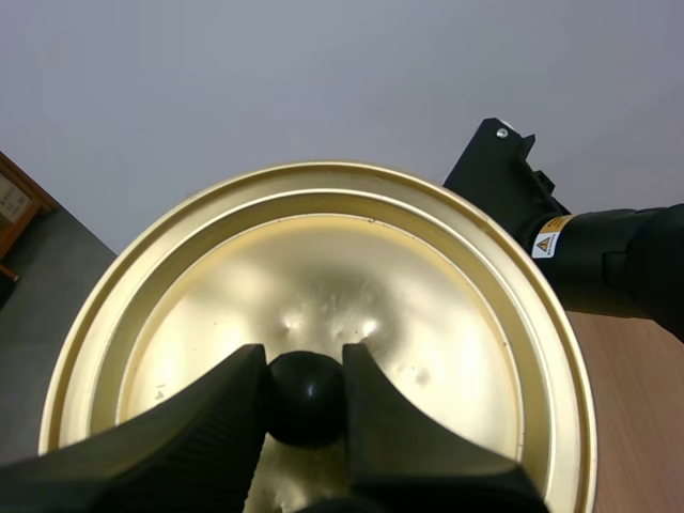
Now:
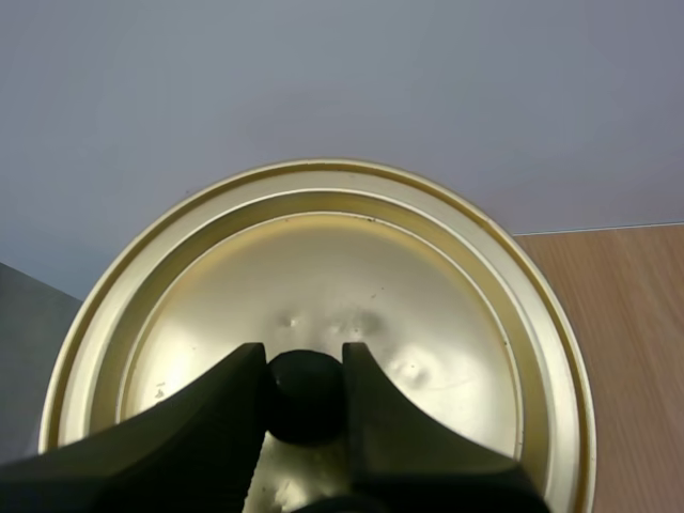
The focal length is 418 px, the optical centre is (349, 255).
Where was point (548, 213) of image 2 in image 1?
hidden
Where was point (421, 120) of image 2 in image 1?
hidden
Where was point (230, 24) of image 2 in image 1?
hidden
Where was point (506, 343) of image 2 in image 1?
moved
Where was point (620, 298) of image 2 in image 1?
hidden
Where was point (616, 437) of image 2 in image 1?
hidden
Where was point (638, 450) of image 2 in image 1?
hidden
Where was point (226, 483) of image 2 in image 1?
on the gripper
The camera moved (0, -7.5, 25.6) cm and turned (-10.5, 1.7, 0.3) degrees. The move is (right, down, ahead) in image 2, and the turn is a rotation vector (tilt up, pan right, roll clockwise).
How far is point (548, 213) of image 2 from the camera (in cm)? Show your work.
Same point in image 1: hidden, so can't triangulate
Depth ≈ 29.7 cm
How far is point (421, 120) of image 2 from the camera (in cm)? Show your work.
Same point in image 1: hidden, so can't triangulate
Depth ≈ 22.4 cm
